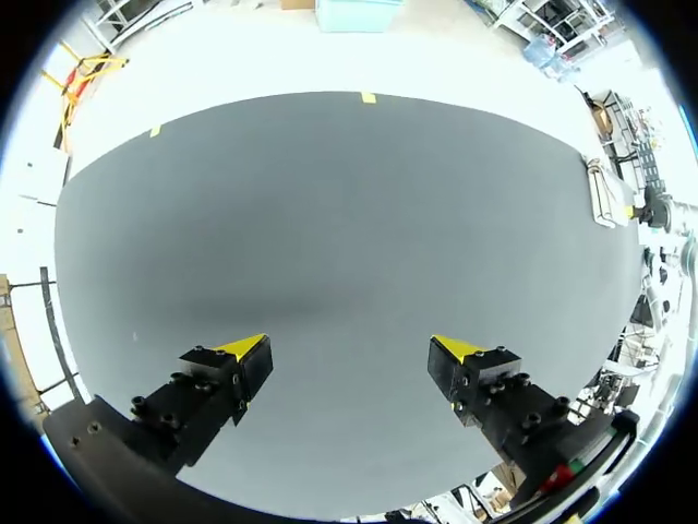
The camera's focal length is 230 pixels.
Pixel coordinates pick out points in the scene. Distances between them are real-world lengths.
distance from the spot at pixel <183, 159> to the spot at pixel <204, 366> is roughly 238 mm
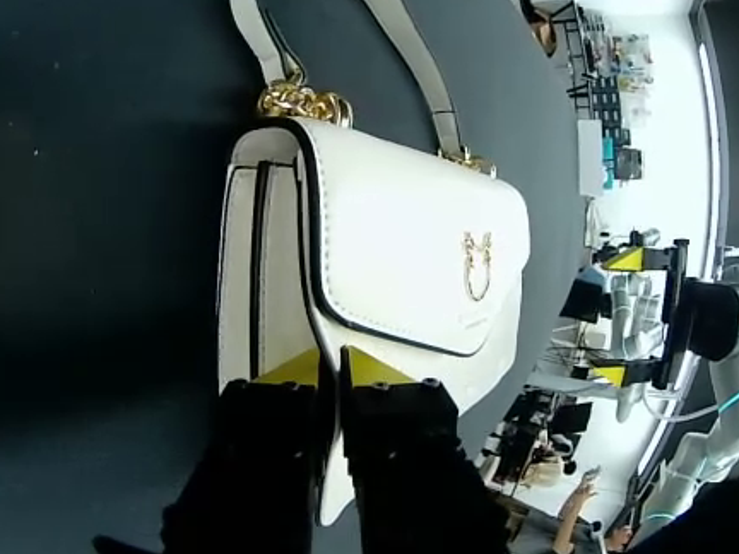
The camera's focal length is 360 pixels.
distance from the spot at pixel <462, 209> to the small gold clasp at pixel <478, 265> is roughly 28 mm
